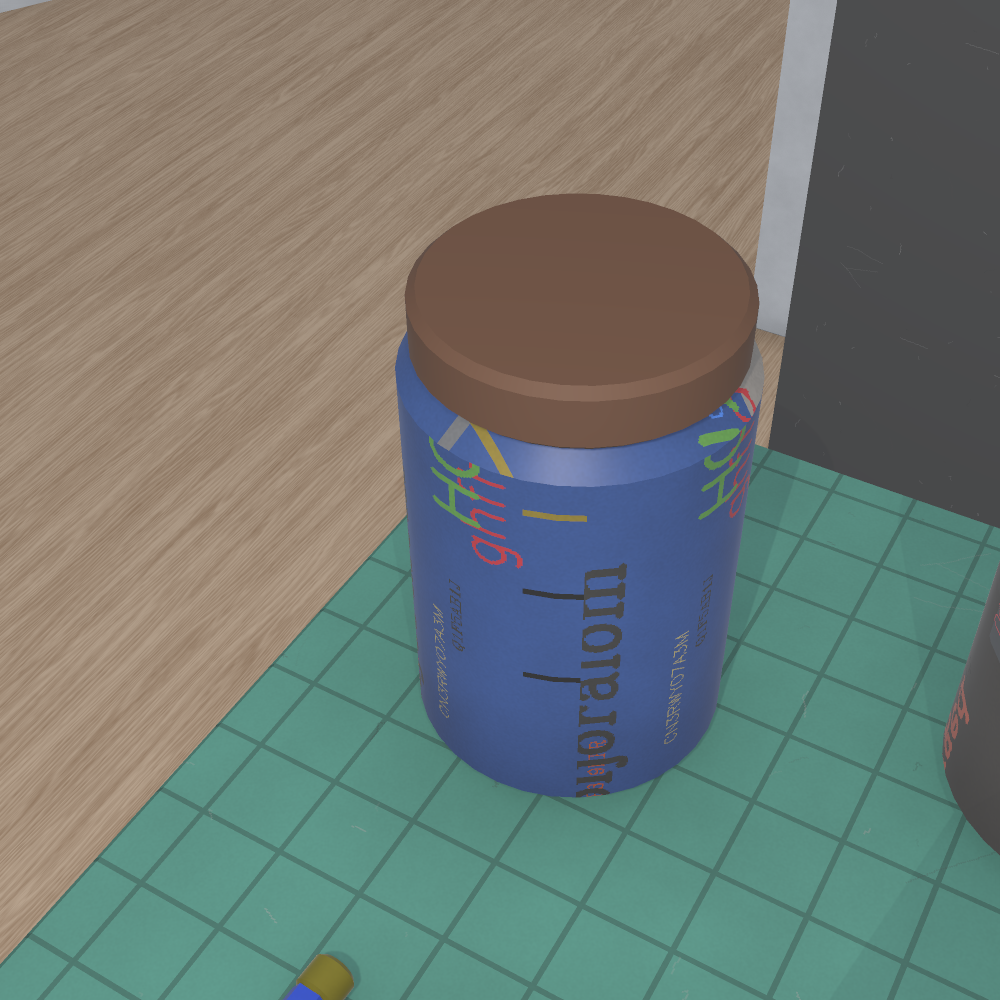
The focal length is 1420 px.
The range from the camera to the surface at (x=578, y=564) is 279 mm.
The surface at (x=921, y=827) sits 332 mm from the camera.
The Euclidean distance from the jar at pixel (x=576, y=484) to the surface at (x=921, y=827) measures 134 mm.
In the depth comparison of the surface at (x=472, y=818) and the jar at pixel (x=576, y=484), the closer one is the jar at pixel (x=576, y=484).
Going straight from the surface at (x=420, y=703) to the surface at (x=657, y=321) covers 135 mm.
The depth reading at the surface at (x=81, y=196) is 2199 mm.
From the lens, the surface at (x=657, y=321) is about 269 mm away.
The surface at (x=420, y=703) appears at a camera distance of 361 mm.
